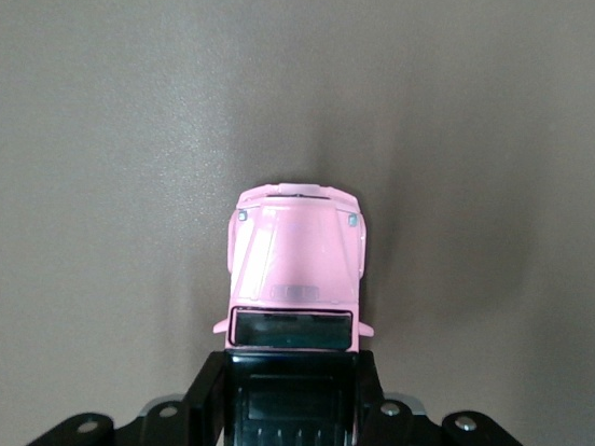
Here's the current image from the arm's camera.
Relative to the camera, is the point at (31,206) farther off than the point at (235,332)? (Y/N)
Y
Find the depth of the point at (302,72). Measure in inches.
6.5 in
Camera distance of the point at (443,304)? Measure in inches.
7.1 in
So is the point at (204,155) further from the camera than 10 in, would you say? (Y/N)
N
